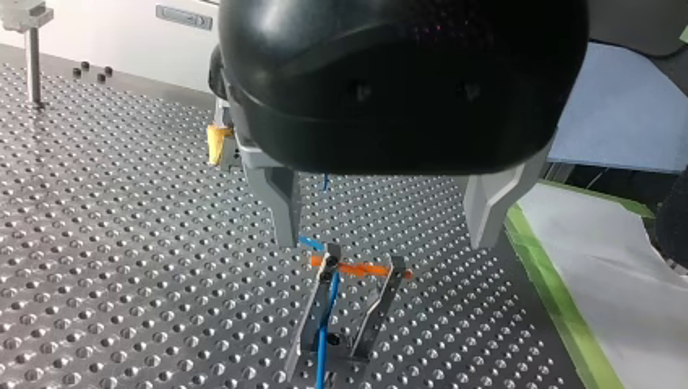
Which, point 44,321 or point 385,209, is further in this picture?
point 385,209

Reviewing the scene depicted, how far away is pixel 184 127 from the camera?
0.595m

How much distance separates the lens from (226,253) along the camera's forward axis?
0.418m

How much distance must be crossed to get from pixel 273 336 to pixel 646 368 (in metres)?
0.346

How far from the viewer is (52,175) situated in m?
0.446

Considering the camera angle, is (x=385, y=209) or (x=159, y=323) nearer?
(x=159, y=323)

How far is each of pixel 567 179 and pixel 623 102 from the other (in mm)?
441

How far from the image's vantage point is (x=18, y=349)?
0.956 feet

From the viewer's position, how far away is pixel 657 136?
870 mm

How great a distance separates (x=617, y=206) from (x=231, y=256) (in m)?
0.656

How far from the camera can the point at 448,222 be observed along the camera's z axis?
0.579 metres

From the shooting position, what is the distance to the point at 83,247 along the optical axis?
14.89 inches

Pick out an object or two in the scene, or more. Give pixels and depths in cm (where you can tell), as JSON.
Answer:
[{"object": "blue cable", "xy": [323, 344]}, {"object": "clip", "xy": [351, 303], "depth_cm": 41.2}]

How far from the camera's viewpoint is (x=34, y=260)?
353mm

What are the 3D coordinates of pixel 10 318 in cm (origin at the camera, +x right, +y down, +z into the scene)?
(-21.1, 6.8, 30.7)

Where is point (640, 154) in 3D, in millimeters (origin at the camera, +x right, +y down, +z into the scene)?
(487, -93, 830)

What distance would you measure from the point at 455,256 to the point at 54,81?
51.6cm

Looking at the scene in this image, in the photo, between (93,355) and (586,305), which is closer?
(93,355)
